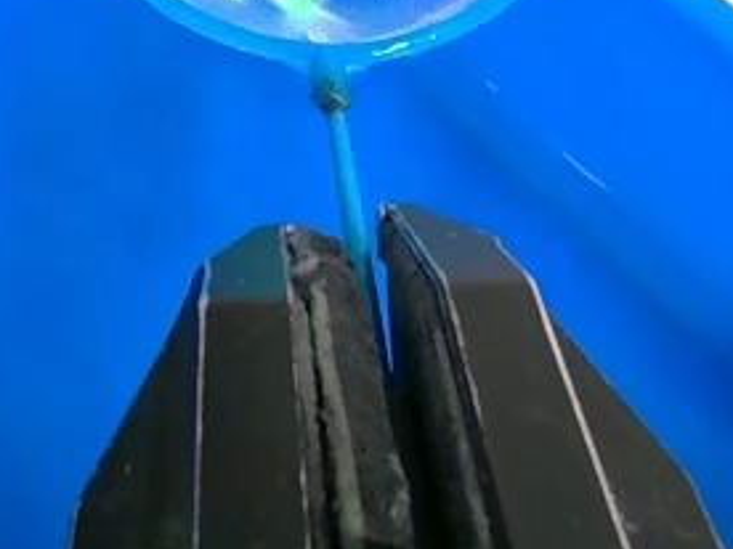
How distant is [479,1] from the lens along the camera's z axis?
0.516ft

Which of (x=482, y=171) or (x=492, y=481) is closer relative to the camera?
(x=492, y=481)

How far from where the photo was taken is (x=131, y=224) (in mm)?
216

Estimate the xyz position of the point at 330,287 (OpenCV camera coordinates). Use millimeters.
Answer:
(-3, 1, 79)

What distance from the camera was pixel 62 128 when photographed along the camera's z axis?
22.5 cm

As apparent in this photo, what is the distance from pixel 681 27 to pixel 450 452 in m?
0.15

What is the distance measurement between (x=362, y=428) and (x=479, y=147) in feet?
0.57

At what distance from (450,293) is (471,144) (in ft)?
0.55

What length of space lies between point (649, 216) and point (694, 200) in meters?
0.01

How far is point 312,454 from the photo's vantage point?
65mm

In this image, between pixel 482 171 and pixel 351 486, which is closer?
pixel 351 486

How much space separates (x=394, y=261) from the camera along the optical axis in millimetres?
85

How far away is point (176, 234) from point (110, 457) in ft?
0.50

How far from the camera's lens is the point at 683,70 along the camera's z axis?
0.20 meters

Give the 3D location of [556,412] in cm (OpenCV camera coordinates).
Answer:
(1.1, 0.8, 6.7)

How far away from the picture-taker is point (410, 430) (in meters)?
0.07

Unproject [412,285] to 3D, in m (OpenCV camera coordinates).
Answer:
(0.003, 0.001, 0.079)

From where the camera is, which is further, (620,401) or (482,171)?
(482,171)

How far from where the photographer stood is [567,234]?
22.9 centimetres

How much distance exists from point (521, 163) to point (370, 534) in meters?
0.18

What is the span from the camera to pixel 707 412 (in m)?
0.21
